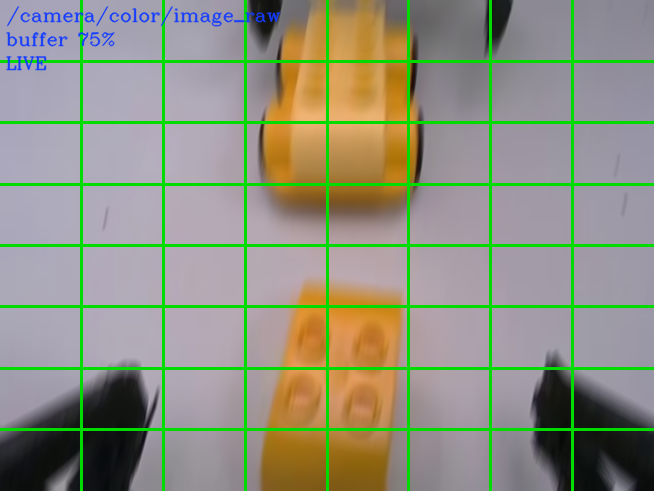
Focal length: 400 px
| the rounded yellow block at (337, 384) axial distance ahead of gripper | 6 millimeters |
